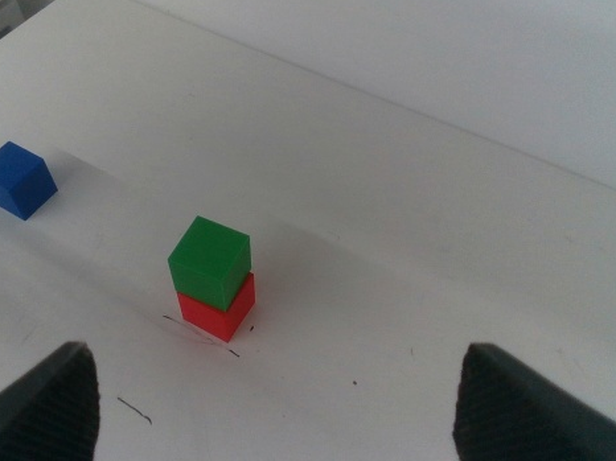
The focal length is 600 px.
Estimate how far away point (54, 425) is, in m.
0.10
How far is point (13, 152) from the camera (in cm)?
62.0
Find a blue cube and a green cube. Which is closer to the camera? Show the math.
Blue cube: pixel (13, 175), depth ≈ 60.2 cm
Green cube: pixel (210, 256), depth ≈ 47.2 cm
Comparison: 47.2 < 60.2
Closer to the camera: green cube
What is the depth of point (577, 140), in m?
0.62
